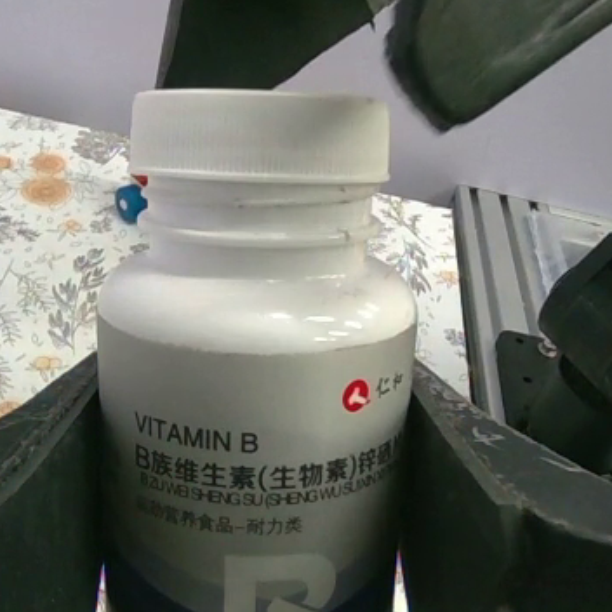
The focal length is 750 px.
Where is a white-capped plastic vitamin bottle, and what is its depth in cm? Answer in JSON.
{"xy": [256, 315], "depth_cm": 9.8}
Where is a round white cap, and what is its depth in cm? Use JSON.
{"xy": [214, 136], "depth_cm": 9.6}
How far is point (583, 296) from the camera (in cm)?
40.0
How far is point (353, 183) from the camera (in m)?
0.100
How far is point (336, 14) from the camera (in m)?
0.153
